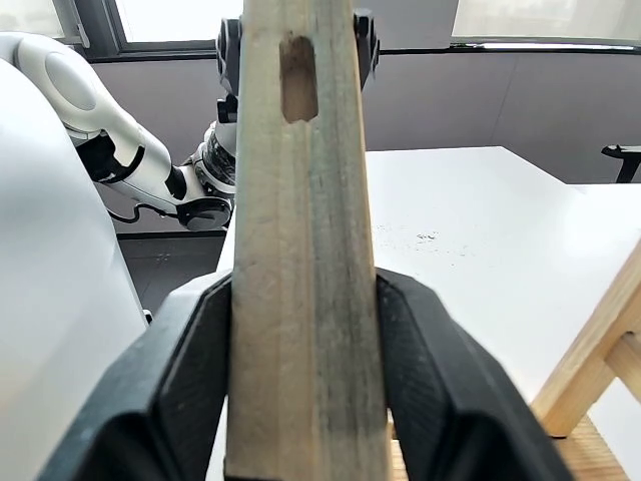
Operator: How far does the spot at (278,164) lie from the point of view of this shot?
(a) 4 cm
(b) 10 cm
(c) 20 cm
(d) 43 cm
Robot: (b)
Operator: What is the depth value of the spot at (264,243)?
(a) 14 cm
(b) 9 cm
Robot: (b)
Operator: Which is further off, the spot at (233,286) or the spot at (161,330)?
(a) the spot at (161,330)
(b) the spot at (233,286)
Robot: (b)
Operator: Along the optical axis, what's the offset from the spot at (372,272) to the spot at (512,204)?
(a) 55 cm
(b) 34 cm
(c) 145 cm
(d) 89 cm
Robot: (a)
